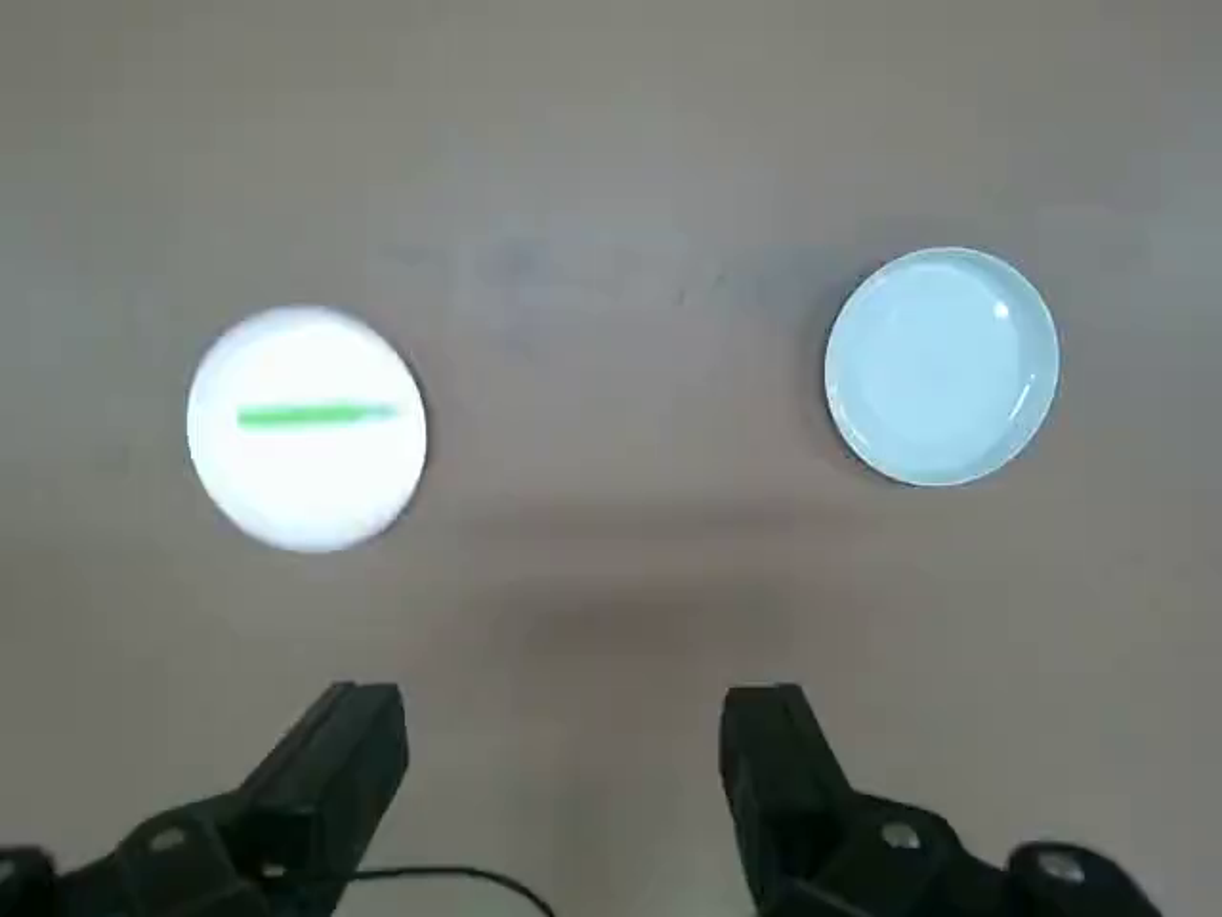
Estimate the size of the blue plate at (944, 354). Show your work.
Physical size ≈ 18.5 cm
Edges: (942, 249), (942, 484)
Apparent size = 484 - 249 = 235 px
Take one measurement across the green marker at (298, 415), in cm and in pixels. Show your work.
Physical size ≈ 12.3 cm
Edges: (237, 418), (395, 412)
Apparent size = √((395 - 237)² + (418 - 412)²) = 158 px
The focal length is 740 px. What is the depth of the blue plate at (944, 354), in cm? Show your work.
Distance = focal length · physical size / apparent size = 740 · 18.5 / 235 = 58.3 cm
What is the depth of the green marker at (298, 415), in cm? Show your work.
Distance = focal length · physical size / apparent size = 740 · 12.3 / 158 = 57.6 cm
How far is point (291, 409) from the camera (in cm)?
57.3
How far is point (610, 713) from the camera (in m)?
0.617
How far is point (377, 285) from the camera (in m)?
0.574
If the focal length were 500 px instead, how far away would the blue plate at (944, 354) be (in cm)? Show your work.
Distance = focal length · physical size / apparent size = 500 · 18.5 / 235 = 39.4 cm
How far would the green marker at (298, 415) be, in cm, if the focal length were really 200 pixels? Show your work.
Distance = focal length · physical size / apparent size = 200 · 12.3 / 158 = 15.6 cm
